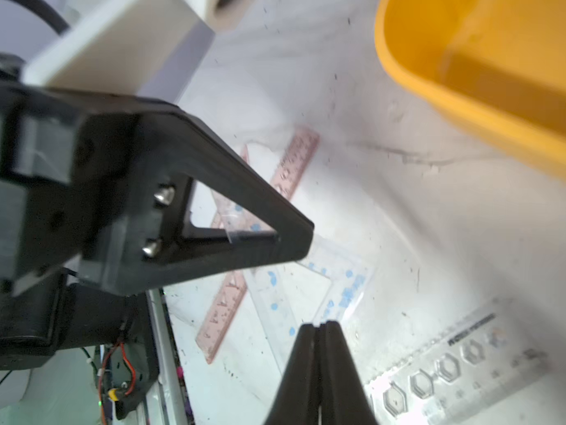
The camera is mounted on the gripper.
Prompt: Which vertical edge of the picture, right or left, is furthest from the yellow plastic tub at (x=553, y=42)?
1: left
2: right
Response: 1: left

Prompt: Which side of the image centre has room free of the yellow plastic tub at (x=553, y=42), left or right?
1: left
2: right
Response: 1: left

